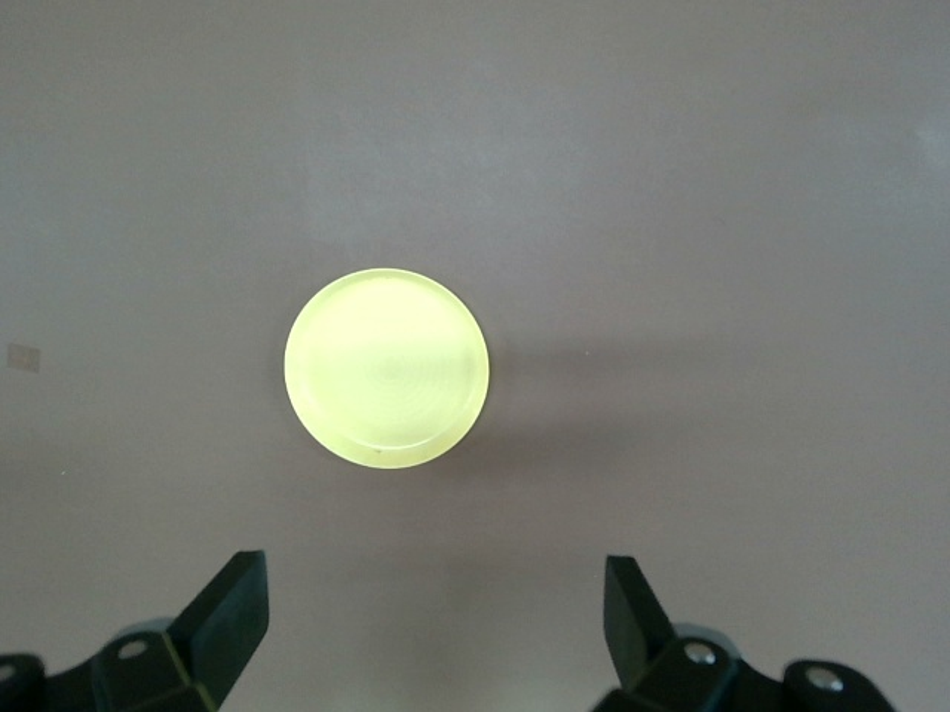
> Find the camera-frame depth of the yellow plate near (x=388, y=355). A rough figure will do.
53 cm
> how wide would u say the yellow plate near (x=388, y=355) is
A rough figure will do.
19 cm
